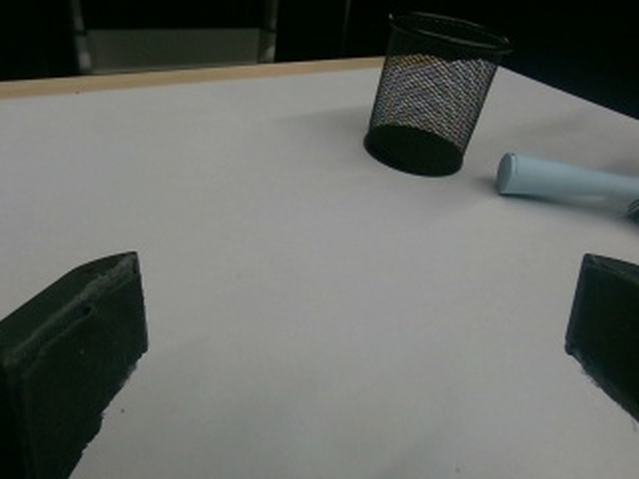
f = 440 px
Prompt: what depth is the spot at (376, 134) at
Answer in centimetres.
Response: The camera is 34.1 cm from the spot at (376, 134).

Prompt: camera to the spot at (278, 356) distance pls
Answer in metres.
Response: That's 0.184 m.

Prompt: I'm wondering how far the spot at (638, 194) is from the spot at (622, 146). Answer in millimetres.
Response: The distance is about 188 mm.

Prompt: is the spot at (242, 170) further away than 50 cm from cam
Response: no

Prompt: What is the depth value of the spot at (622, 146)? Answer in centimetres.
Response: Estimated at 46.3 cm.

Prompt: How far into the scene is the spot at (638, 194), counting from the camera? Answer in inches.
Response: Depth: 12.4 in.

